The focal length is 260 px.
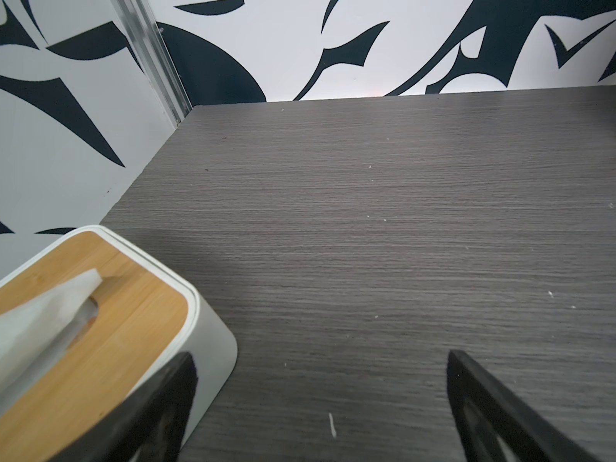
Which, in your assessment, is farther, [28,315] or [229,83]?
[229,83]

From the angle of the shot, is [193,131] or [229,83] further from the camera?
[229,83]

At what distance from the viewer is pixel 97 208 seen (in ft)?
1.127

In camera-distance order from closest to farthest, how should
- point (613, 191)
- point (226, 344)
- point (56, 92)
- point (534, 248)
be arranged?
point (226, 344) → point (534, 248) → point (613, 191) → point (56, 92)

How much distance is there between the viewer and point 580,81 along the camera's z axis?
35.8 cm

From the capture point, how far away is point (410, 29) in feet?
1.147

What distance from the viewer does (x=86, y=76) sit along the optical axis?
0.326m

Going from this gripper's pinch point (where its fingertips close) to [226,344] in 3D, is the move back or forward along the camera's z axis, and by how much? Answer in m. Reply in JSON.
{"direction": "forward", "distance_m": 0.062}

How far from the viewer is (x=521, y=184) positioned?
232 millimetres

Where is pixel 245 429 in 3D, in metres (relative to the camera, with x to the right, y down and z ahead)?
(-0.034, 0.102, 0.148)

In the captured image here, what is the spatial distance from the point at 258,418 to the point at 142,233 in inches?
7.63

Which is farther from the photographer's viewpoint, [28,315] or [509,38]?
[509,38]

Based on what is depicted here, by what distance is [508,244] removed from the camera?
0.642ft

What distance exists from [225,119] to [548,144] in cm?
40.6

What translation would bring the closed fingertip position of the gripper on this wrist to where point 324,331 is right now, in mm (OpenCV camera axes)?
(9, 15, 78)

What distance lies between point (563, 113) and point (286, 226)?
355 mm

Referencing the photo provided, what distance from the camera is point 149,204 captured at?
0.928 ft

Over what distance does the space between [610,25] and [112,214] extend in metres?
0.647

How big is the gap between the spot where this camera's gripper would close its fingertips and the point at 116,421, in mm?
58

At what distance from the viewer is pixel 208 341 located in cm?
13.6

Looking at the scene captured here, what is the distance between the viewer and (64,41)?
30.1 centimetres

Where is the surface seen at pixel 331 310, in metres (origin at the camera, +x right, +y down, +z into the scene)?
(0.017, 0.052, 0.182)

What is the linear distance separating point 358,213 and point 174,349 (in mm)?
171

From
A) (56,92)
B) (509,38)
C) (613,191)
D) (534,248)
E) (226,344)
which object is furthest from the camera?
(509,38)

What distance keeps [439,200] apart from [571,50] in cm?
34.0

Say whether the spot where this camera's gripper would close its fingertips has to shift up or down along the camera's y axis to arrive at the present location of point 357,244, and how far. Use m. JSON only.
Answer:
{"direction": "up", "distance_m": 0.037}

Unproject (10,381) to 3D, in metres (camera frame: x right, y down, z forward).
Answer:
(-0.120, 0.057, 0.112)
